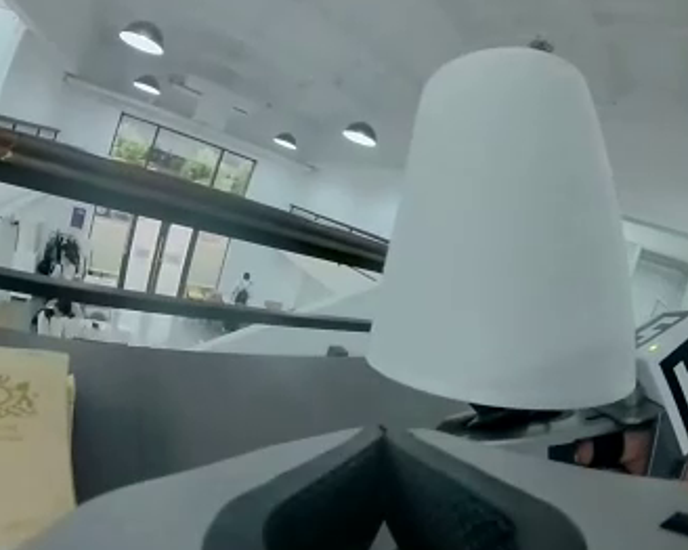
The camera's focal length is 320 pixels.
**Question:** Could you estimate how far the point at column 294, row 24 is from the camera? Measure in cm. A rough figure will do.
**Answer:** roughly 389 cm

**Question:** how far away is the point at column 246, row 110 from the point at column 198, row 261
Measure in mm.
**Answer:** roughly 3356 mm

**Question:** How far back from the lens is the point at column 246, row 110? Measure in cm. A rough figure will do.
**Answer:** roughly 617 cm

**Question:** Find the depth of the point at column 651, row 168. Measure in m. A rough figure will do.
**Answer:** roughly 2.57 m

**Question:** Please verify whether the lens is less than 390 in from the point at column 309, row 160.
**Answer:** yes

